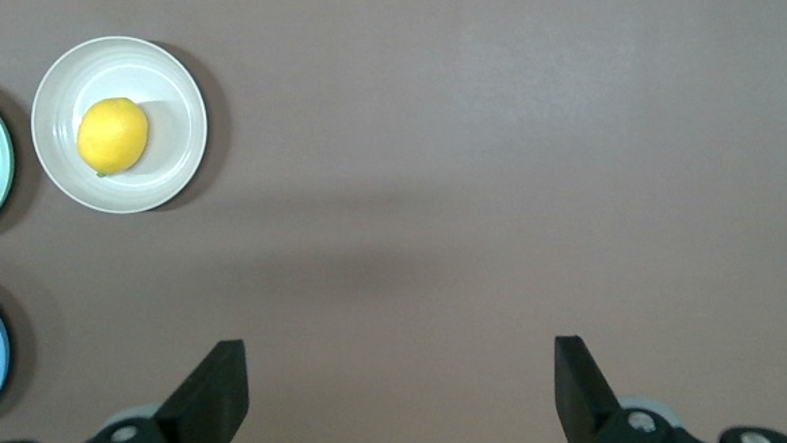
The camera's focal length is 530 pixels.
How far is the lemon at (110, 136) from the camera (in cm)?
54.4
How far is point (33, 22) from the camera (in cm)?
60.1
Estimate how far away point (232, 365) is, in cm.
13.9
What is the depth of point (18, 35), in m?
0.602
